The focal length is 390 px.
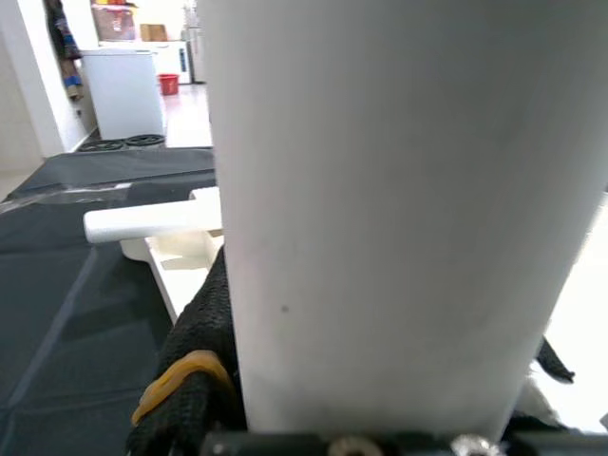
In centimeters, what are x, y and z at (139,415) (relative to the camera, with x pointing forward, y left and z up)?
(6.7, 2.9, -3.4)

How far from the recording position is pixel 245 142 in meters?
0.053

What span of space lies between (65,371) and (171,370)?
0.792 feet

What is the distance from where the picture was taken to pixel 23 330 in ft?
0.944

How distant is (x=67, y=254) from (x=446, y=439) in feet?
1.355

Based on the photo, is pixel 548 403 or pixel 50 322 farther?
pixel 50 322

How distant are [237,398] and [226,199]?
0.037m

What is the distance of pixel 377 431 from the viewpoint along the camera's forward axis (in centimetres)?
6.6

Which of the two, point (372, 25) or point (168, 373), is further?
point (168, 373)

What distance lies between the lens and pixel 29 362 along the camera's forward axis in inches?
10.25

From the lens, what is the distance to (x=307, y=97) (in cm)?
4.6

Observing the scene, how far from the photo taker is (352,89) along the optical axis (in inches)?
1.74

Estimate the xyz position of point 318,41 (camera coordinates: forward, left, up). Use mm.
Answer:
(43, -2, 21)

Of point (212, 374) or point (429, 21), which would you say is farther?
point (212, 374)

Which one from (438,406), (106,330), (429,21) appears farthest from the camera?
(106,330)

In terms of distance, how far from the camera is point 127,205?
487 mm

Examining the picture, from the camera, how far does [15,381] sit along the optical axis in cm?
24.7

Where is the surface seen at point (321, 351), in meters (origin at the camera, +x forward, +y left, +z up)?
(0.061, -0.003, -0.020)

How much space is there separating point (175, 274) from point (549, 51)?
1.033 feet

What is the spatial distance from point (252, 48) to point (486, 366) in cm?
5.9

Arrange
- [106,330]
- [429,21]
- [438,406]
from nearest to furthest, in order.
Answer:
[429,21], [438,406], [106,330]

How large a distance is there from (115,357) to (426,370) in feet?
0.862

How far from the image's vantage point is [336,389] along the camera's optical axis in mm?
63
